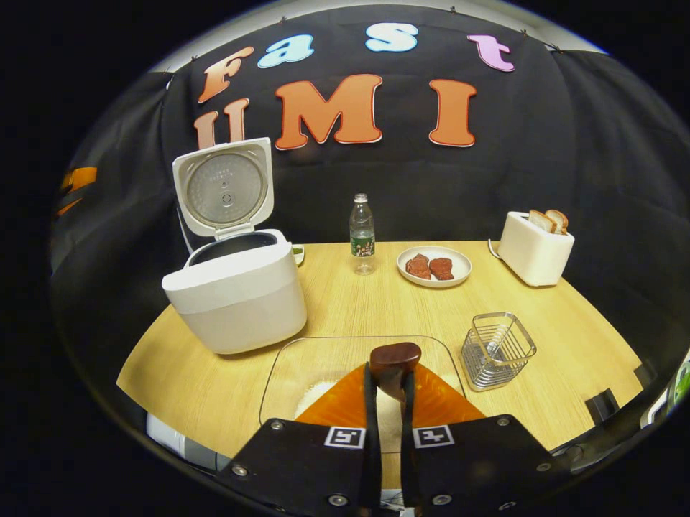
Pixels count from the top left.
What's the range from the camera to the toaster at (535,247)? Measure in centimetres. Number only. 40.2
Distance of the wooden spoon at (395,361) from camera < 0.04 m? No
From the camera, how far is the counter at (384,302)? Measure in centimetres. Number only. 47.6
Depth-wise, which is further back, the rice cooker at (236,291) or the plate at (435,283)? plate
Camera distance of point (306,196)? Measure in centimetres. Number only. 78.7
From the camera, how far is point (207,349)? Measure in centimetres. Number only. 37.8
